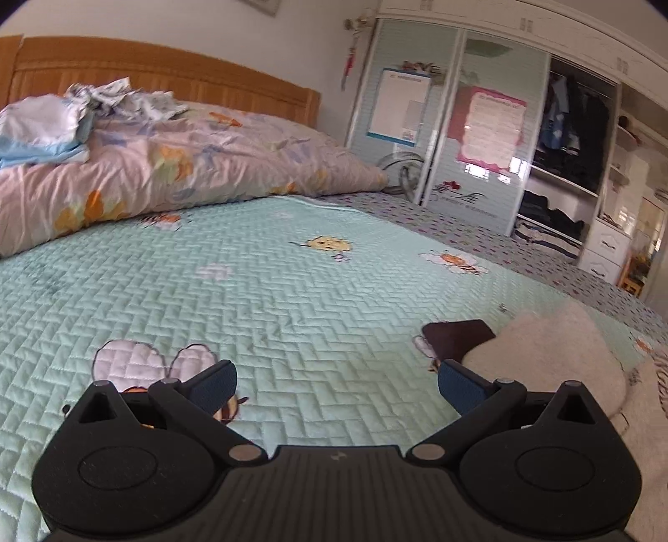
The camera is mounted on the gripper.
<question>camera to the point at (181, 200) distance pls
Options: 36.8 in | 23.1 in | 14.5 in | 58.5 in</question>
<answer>23.1 in</answer>
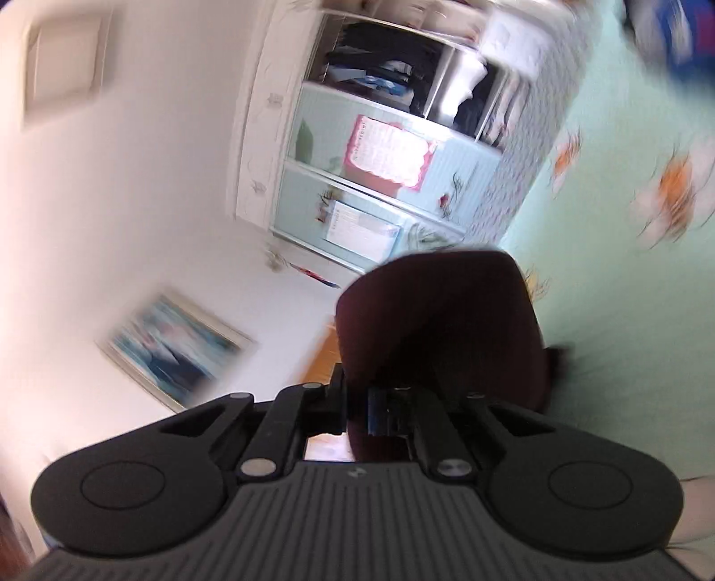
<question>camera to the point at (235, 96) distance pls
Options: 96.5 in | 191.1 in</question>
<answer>96.5 in</answer>
